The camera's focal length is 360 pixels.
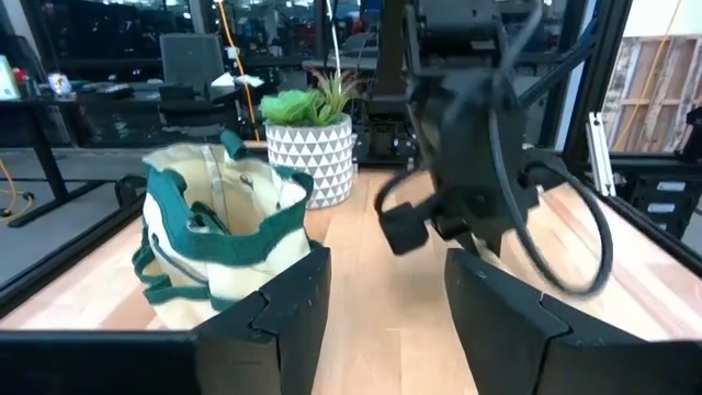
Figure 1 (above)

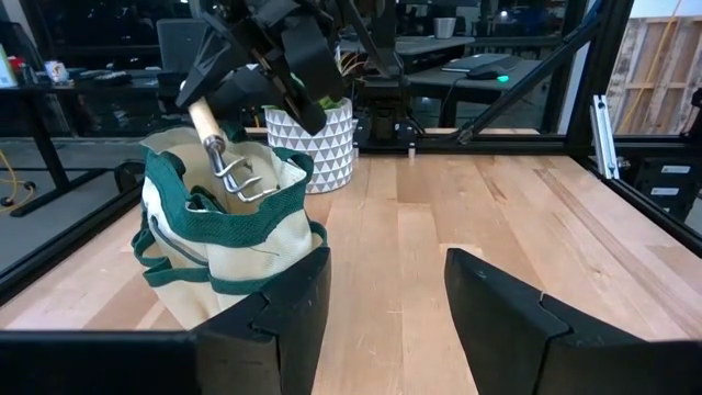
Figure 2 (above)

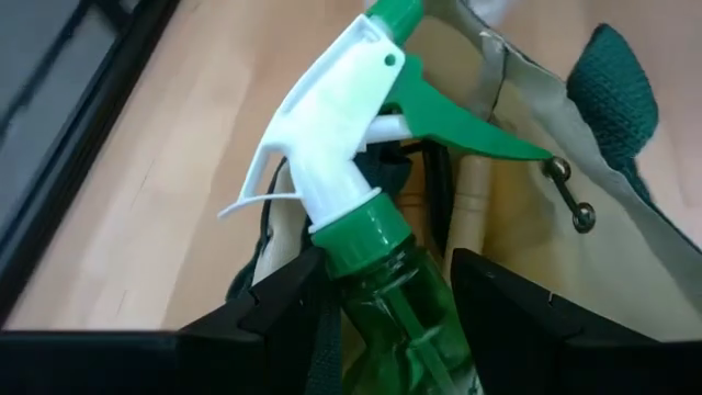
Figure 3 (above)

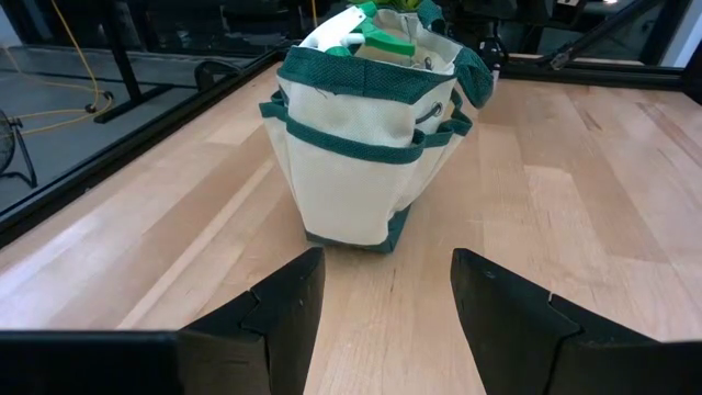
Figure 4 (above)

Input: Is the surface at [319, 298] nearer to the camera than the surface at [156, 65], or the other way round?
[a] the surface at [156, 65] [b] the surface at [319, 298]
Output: b
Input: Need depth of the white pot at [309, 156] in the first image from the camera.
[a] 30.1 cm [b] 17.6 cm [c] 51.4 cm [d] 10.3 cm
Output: c
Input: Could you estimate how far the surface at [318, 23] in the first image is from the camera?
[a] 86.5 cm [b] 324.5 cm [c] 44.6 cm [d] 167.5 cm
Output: b
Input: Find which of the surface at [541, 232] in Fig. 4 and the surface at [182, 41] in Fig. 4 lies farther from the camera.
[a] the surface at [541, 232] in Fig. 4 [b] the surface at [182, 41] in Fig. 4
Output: b
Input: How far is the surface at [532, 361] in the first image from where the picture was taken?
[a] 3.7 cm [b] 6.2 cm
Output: b
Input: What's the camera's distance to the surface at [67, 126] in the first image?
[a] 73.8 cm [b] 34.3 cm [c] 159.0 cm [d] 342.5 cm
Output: d
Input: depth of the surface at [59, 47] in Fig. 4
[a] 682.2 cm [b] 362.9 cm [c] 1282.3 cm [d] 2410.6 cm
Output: b
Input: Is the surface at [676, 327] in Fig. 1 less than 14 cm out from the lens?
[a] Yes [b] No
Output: b
